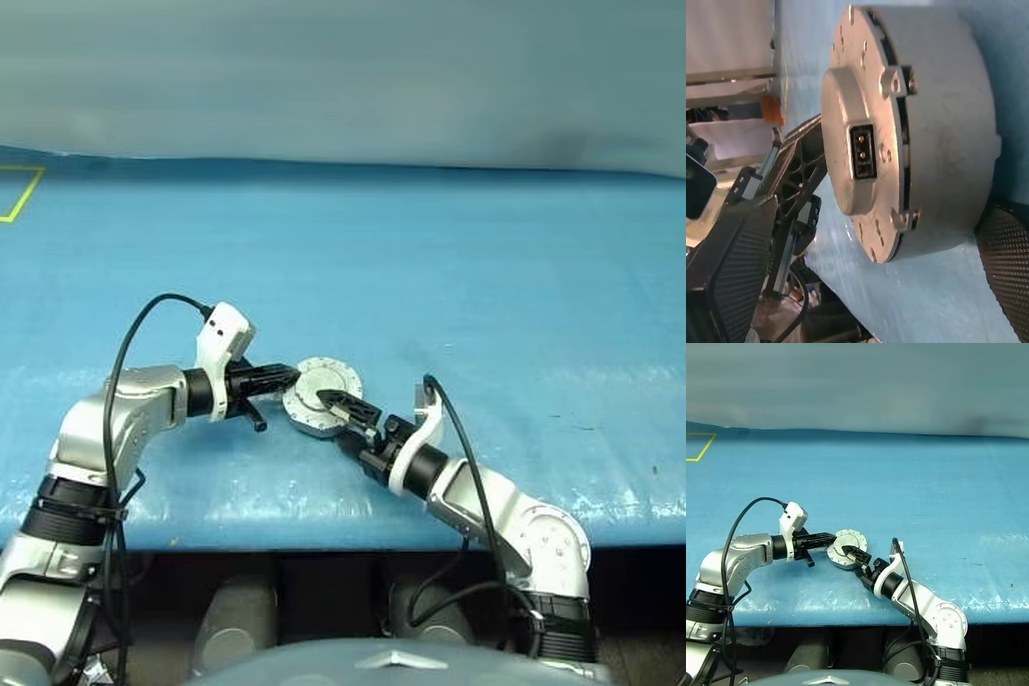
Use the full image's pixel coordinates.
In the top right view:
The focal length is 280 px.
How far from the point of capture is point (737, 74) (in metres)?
0.88

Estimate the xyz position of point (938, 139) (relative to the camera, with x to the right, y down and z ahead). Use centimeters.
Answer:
(2.0, -0.8, 7.2)

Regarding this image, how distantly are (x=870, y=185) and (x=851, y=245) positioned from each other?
0.24 metres

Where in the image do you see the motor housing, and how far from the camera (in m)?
(950,143), 0.072 m

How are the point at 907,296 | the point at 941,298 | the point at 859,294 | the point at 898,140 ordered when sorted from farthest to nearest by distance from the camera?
the point at 859,294 → the point at 907,296 → the point at 941,298 → the point at 898,140

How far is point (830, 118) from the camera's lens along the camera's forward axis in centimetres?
9.7

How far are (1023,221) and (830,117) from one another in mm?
64

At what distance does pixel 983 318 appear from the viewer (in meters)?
0.12

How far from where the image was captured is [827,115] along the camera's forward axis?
0.335 feet

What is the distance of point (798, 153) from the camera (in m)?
0.13

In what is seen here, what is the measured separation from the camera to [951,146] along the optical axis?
7.3 centimetres

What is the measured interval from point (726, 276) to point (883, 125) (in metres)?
0.05

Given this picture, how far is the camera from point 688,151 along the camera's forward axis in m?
0.19

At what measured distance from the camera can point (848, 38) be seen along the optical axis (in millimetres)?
89

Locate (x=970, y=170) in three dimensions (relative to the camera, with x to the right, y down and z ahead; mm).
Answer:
(30, 0, 76)

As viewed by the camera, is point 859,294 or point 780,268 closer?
point 780,268
